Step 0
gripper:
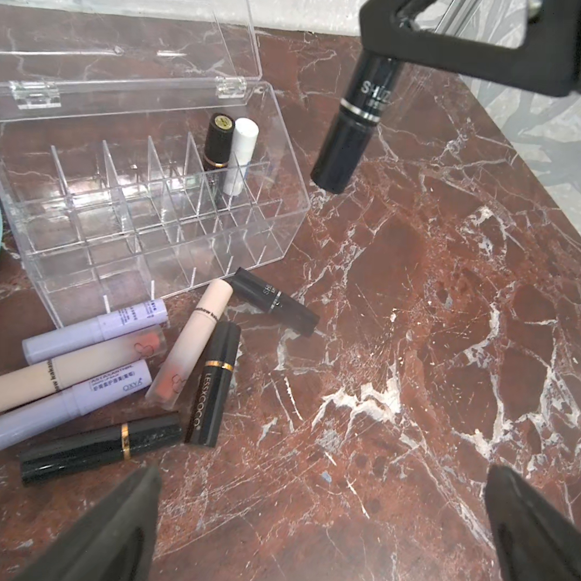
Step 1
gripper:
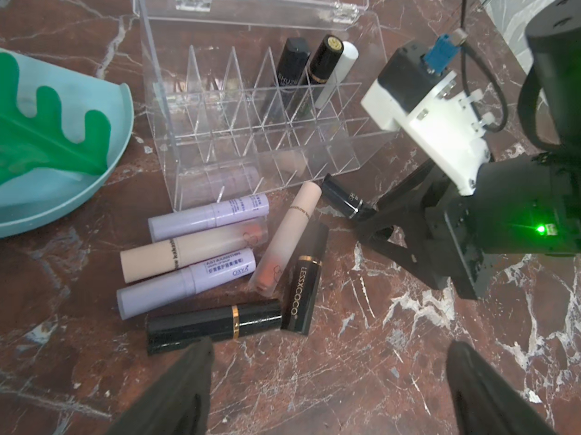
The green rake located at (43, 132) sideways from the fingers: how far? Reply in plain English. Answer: Best guess: 7.0in left.
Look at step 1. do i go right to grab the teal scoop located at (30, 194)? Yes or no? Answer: no
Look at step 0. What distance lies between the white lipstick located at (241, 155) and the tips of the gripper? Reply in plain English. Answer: About 10.1in straight-line.
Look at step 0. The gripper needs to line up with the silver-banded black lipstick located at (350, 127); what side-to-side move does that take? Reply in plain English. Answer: Around 0.5in right.
